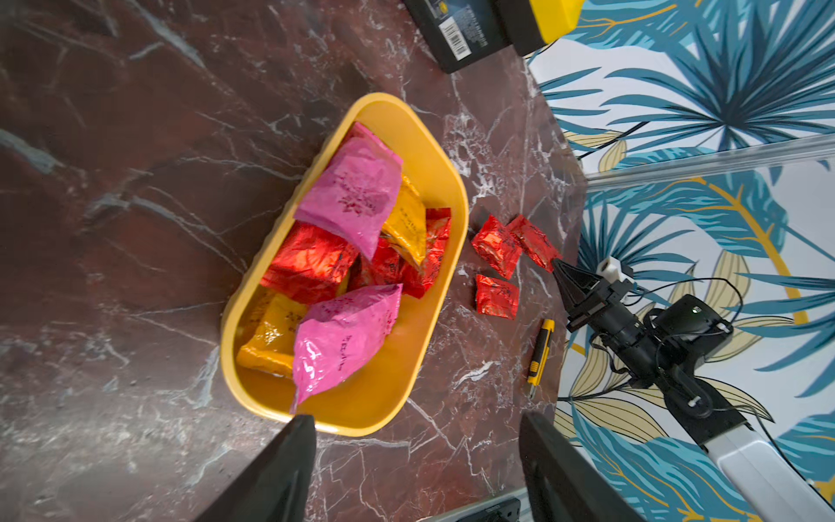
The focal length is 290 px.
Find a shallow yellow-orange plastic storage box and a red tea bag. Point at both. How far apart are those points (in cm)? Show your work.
Shallow yellow-orange plastic storage box: at (355, 408), depth: about 24.9 cm
Red tea bag: at (494, 243), depth: about 43.3 cm
Gap in the image plane: about 21.9 cm
Depth gap = 43.3 - 24.9 = 18.4 cm
Straight-line distance = sqrt(gap in the image plane^2 + depth gap^2) = sqrt(21.9^2 + 18.4^2) = 28.6 cm
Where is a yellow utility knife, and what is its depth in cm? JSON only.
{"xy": [543, 338], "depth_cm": 59.9}
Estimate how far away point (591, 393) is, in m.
0.706
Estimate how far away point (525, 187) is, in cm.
55.4
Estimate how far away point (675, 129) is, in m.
0.643
